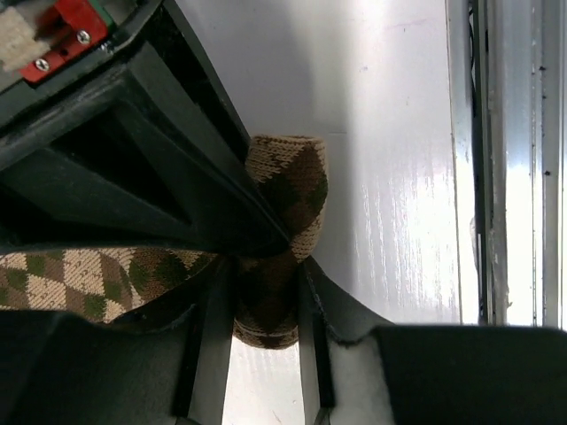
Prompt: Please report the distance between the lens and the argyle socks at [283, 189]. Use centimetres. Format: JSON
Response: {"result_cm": 11.1}

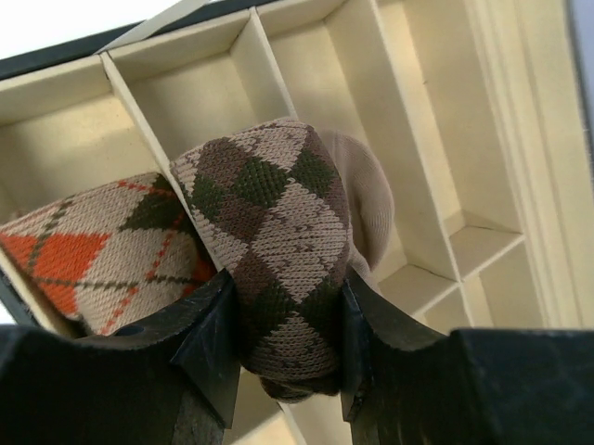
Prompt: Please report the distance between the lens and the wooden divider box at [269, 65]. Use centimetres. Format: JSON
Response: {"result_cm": 15.4}

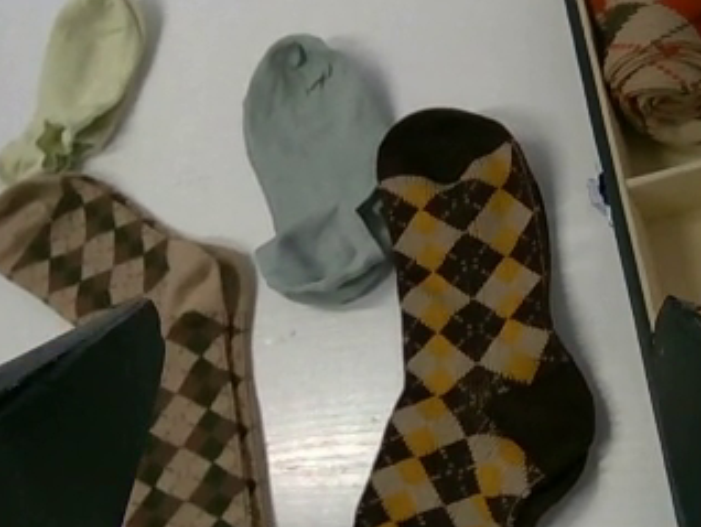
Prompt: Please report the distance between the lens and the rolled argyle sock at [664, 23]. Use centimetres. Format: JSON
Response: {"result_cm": 34.6}

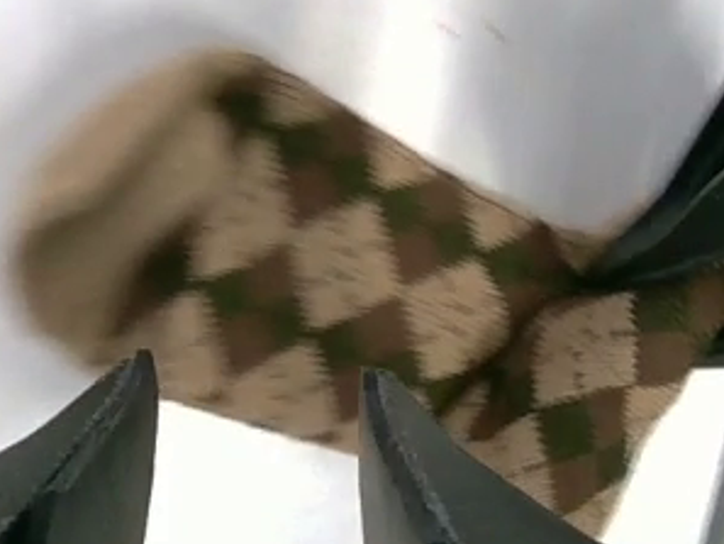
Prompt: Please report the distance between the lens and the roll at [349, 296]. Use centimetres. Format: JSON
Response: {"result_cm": 23.4}

